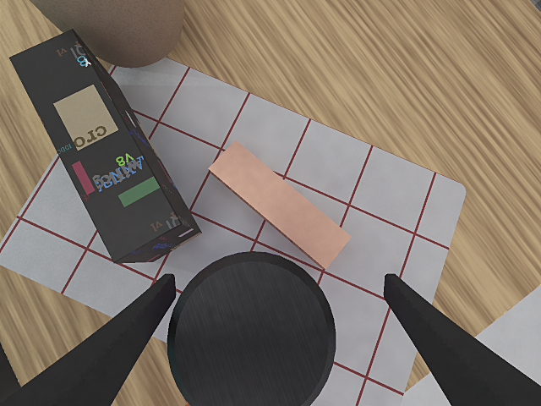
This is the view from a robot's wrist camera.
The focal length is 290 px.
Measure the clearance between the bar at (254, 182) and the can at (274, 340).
2 centimetres

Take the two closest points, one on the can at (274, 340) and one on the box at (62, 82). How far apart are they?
3 centimetres

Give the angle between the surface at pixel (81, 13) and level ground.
89 degrees

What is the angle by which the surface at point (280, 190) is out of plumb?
90 degrees

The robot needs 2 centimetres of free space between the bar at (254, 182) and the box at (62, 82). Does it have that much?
Yes

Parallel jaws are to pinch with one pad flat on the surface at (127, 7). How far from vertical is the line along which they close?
89 degrees

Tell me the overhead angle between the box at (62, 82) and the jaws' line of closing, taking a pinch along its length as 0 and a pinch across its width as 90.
59 degrees

